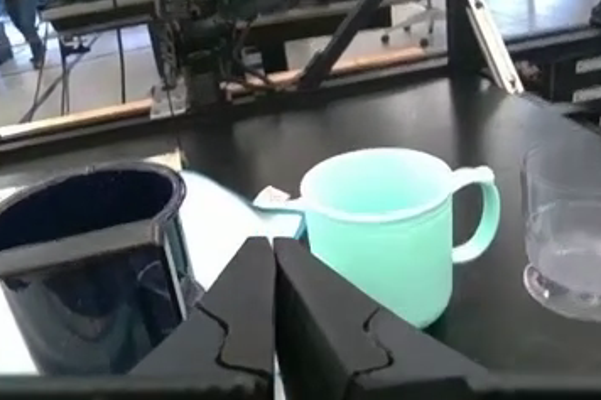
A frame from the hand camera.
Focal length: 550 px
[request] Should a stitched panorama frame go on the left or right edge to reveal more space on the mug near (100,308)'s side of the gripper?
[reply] left
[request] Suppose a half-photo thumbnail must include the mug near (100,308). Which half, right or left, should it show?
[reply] left
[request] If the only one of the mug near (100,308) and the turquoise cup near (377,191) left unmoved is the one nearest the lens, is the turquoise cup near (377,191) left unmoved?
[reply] no
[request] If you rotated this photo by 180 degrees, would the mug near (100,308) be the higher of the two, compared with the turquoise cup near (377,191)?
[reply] yes
